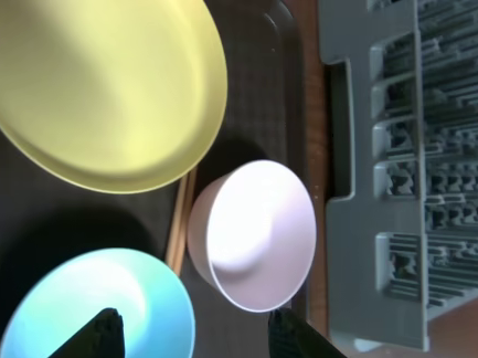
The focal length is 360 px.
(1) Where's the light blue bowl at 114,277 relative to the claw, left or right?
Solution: Left
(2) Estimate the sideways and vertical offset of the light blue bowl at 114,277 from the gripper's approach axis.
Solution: 6 cm left; 9 cm down
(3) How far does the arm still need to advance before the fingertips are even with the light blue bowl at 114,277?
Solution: Approx. 13 cm
